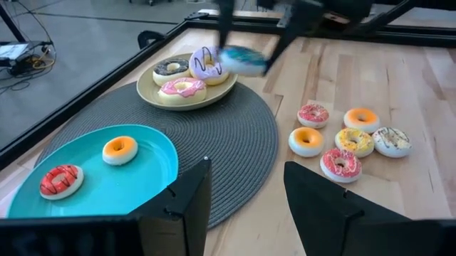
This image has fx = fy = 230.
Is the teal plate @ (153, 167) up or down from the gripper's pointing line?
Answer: Move the gripper down.
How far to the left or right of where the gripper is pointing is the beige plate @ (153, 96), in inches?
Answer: About 6.2 in left.
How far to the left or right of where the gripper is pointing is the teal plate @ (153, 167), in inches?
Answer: About 4.6 in left.
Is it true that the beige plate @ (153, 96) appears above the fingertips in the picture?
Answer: Yes.
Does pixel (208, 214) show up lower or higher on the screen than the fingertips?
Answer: Pixel (208, 214) is lower in the picture.
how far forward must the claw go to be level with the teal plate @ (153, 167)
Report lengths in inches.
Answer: The teal plate @ (153, 167): 7.3 in.
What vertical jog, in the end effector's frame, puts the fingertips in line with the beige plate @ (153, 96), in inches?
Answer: It's 1.3 in down in the gripper's frame.
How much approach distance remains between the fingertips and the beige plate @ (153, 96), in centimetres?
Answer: Around 33.7 cm to go.
